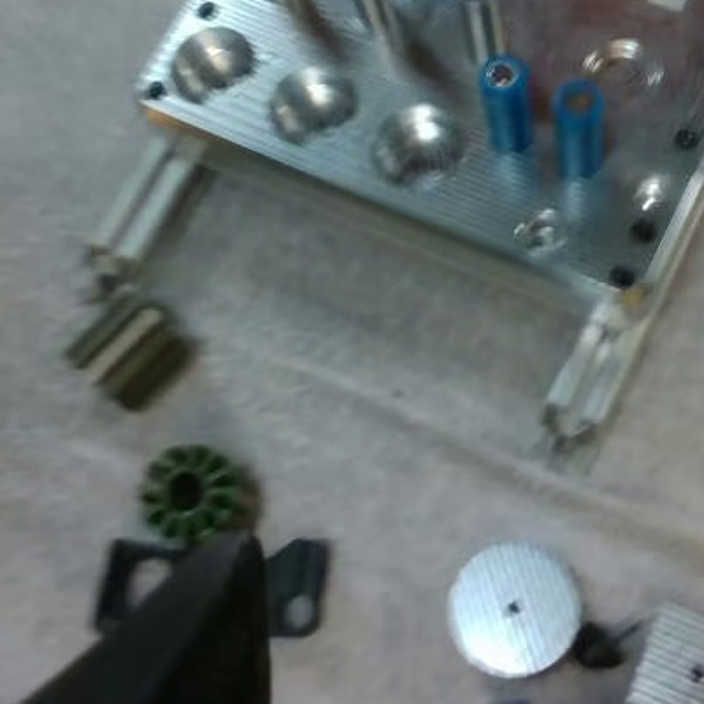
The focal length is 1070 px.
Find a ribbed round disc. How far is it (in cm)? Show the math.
Position in the image: (517, 599)
Edges: (450, 610), (580, 610)
Size in pixels = 580 − 450 = 130 px
Actual size ≈ 5.0 cm
Depth = focal length × actual size ÷ size in pixels = 1070 × 5.0 ÷ 130 = 41.2 cm
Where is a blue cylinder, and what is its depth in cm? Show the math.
Position in the image: (504, 76)
Edges: (484, 105), (528, 102)
Size in pixels = √((528 − 484)² + (105 − 102)²) = 44 px
Actual size ≈ 1.7 cm
Depth = focal length × actual size ÷ size in pixels = 1070 × 1.7 ÷ 44 = 41.3 cm
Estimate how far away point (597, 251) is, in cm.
42.7
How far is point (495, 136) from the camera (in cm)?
44.0
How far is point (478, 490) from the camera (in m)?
0.46
